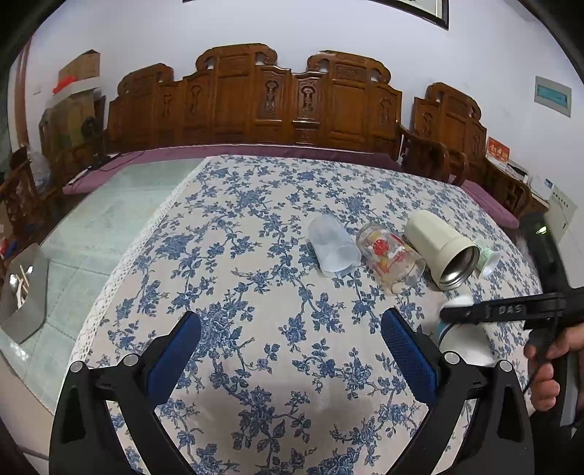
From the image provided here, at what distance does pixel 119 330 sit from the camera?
0.211m

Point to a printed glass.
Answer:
[391, 257]

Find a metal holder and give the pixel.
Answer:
(24,288)

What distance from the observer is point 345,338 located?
24.3cm

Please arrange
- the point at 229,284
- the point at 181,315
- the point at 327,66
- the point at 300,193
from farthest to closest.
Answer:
the point at 327,66
the point at 300,193
the point at 229,284
the point at 181,315

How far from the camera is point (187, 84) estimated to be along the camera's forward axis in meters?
1.052

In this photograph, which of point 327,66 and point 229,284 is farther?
point 327,66

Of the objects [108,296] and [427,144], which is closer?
[108,296]

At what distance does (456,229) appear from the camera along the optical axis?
0.456 m

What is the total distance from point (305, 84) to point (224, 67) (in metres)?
0.527

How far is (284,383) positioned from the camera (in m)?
0.198

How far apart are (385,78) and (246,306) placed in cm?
150.3

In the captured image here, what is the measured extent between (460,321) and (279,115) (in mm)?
1347

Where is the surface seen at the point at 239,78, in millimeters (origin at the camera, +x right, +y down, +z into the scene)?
(-315, -1037, 1055)

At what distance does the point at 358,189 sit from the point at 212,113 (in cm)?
113.3

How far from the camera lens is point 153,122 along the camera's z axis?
1154 mm

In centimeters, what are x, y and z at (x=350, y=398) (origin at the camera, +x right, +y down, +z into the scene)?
(6.0, 15.3, 18.7)

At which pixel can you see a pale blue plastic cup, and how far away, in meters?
[332, 246], 0.292 meters

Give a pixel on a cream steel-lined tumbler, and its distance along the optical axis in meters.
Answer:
(442, 248), 0.279 meters

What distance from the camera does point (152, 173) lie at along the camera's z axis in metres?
0.591

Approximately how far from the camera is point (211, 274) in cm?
30.2

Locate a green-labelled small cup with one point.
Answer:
(487, 257)
